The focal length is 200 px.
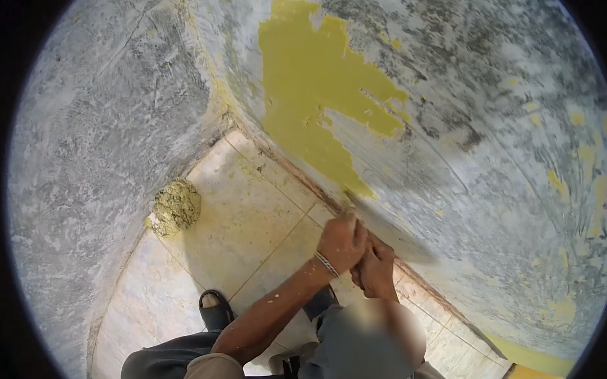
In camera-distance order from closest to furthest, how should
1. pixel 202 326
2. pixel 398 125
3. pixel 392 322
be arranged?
1. pixel 398 125
2. pixel 392 322
3. pixel 202 326

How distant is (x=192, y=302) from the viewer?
20.25 inches

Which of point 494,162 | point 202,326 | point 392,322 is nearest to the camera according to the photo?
point 494,162

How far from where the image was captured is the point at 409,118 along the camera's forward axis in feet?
0.444

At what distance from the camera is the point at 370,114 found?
0.542ft

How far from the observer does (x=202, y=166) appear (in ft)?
1.905

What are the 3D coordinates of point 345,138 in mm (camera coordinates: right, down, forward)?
(49, -62, 232)

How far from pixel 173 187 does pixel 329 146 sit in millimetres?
506

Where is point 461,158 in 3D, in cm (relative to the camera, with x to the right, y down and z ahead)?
(12.1, -2.5, 11.9)

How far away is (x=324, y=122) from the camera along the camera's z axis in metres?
0.234

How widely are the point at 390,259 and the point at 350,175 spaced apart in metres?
0.159

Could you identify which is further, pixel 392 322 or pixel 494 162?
pixel 392 322

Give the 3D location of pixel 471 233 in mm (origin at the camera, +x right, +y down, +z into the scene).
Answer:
(193, 50, 169)

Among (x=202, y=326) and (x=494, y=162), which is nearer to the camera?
(x=494, y=162)

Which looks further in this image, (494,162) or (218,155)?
(218,155)

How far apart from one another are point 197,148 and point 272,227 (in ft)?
1.064

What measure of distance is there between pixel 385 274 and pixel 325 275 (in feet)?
0.334

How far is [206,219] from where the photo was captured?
1.844 feet

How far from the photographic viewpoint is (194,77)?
32.2 cm

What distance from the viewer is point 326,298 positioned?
52.2 cm

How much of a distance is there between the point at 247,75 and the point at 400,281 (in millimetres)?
720

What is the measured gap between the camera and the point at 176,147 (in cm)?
44.0

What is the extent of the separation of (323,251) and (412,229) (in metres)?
0.150
